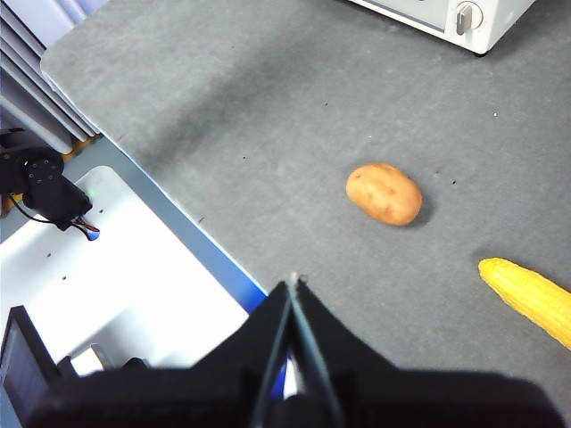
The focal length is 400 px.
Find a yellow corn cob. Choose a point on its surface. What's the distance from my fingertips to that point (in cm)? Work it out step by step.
Where the fingertips would meet: pixel (292, 290), depth ~ 13.4 cm
Yellow corn cob: pixel (530, 293), depth ~ 38.4 cm
Ahead = object depth - fingertip depth = 38.4 - 13.4 = 25.0 cm
Right of the fingertips ~ 22.6 cm
Down from the fingertips ~ 5.1 cm
Total distance = sqrt(ahead**2 + right**2 + down**2) = sqrt(25.0**2 + 22.6**2 + 5.1**2) = 34.1 cm
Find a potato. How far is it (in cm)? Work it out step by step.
Location: (381, 189)
Edge pixels: (356, 169), (414, 217)
Apparent size = sqrt((414 - 356)**2 + (217 - 169)**2) = 75 px
Actual size ~ 8.6 cm
Distance from the camera = focal length * actual size / apparent size = 400 * 8.6 / 75 = 45.9 cm
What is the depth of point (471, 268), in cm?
44.4
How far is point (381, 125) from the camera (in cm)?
55.3
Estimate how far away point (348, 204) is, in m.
0.51
